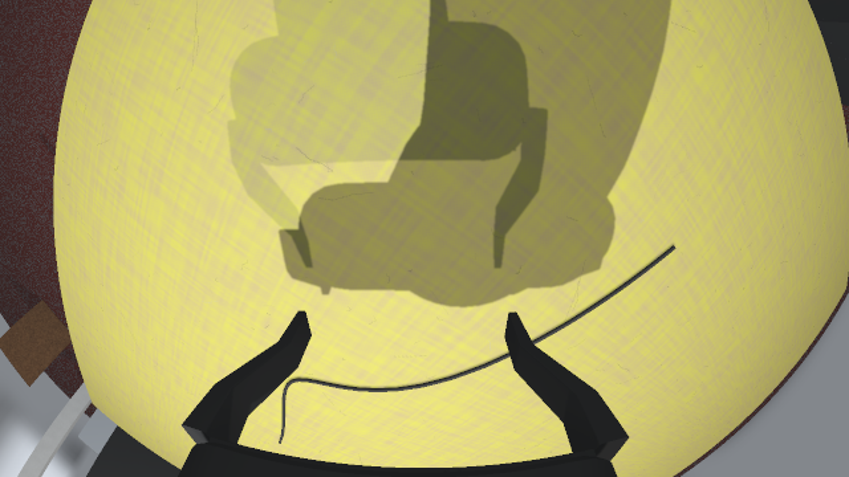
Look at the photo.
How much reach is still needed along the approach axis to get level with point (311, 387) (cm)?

3.2 centimetres.

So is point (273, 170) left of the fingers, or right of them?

Left.

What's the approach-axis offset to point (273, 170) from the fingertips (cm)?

3.1 centimetres.

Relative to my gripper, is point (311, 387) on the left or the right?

Left.

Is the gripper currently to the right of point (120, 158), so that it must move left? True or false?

True.

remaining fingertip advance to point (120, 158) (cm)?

3.1 centimetres.

